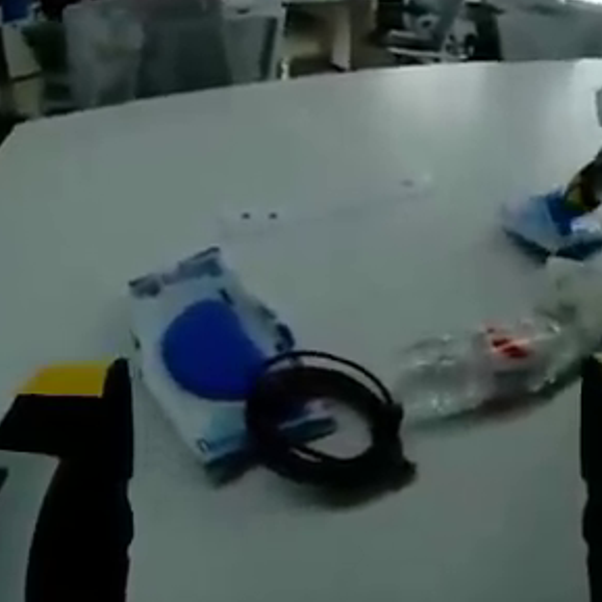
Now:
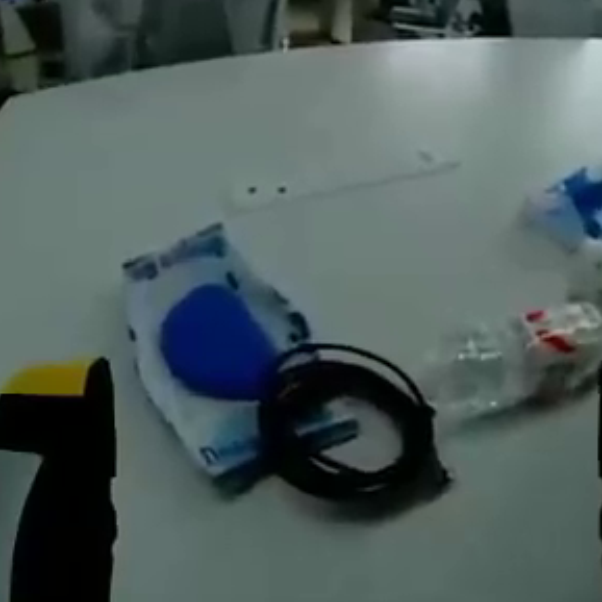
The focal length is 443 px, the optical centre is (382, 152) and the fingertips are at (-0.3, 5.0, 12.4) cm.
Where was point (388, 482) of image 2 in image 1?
[357, 468]
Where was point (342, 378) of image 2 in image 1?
[321, 381]
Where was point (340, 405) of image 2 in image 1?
[319, 404]
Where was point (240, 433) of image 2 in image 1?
[230, 427]
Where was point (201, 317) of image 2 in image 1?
[198, 328]
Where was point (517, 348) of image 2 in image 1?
[475, 356]
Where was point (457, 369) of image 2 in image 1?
[420, 374]
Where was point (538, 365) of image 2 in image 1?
[492, 371]
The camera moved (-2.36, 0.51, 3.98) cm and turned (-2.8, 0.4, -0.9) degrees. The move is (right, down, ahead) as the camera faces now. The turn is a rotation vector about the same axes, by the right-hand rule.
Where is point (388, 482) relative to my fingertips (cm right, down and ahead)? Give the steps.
Same point in image 1: (357, 468)
Lens distortion: large, but it mostly cancels out here
Without the rotation = (357, 468) rotated by (2.8, -0.4, 0.9) degrees = (350, 436)
Disparity in y = 436 − 482 = -46 px
Pixels from centre = 436 − 152 = 284 px
Depth = (focal length × move down − pixels from centre × move ahead) / disparity = (443 × 0.51 − 284 × 3.98) / (-46) = (225.93 − 1130.32) / (-46) = -904.39 / (-46) = 19.7 cm
Right of the camera ≈ 0.3 cm
Down from the camera ≈ 18.4 cm
From the fingertips = (right, down, depth) − fingertips = (0.3, 18.4, 19.7) − (-0.3, 5.0, 12.4) = (0.6, 13.4, 7.3) cm
Would closing now pinch that exact spot? no
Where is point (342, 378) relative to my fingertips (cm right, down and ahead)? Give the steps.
Same point in image 1: (321, 381)
Lens distortion: too large to triangulate
Estimated depth ≈ 26.9 cm
Right of the camera ≈ -2.7 cm
Down from the camera ≈ 15.1 cm
From the fingertips = (right, down, depth) − fingertips = (-2.7, 15.1, 26.9) − (-0.3, 5.0, 12.4) = (-2.4, 10.1, 14.5) cm
Would closing now pinch that exact spot? no
